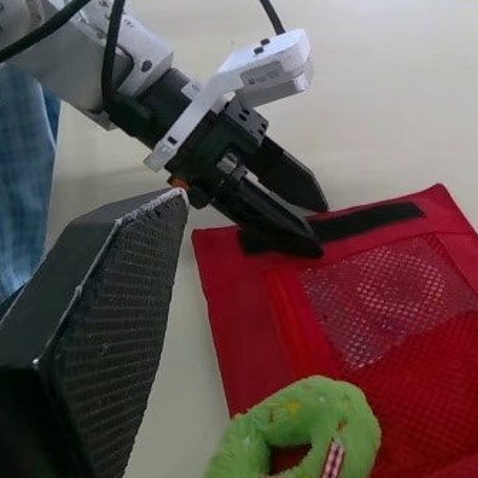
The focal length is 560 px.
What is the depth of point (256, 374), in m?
0.281
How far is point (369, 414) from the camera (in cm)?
23.8
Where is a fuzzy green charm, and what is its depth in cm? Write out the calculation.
Position in the image: (319, 410)
Edges: (210, 465), (378, 429)
Span in the image = sqrt((378 - 210)^2 + (465 - 429)^2) = 172 px
True span: about 7.2 cm
Depth = focal length * true span / span in the image = 560 * 7.2 / 172 = 23.4 cm
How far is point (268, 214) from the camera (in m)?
0.330
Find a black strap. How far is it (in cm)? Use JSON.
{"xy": [350, 225], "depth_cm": 36.3}
